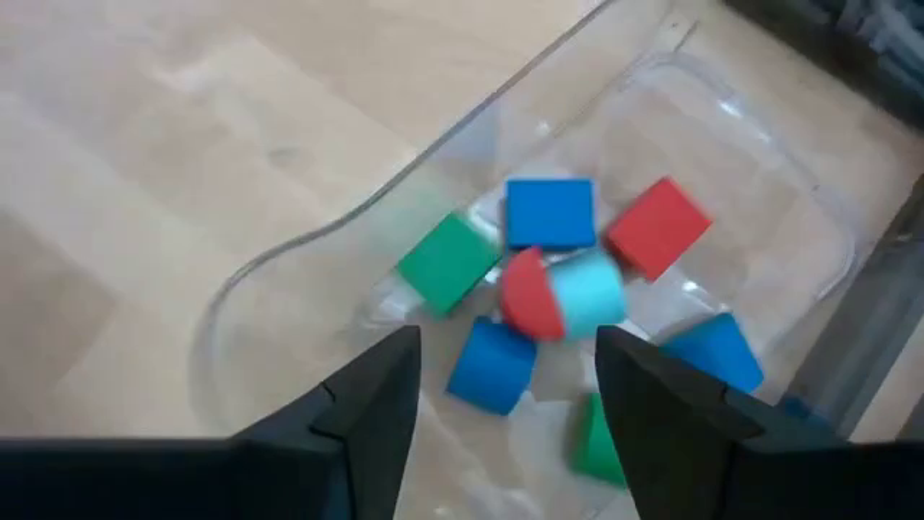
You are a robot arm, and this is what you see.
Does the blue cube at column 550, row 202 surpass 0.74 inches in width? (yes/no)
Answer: Yes.
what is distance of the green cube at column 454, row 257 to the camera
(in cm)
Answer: Close to 20.2 centimetres.
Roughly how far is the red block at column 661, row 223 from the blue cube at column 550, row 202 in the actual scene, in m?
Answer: About 0.050 metres apart.
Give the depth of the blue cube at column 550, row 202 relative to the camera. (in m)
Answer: Somewhere near 0.205 metres.
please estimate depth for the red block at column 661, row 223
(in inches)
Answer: About 8.1 inches from the camera.
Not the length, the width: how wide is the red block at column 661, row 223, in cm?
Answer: Close to 3.9 centimetres.
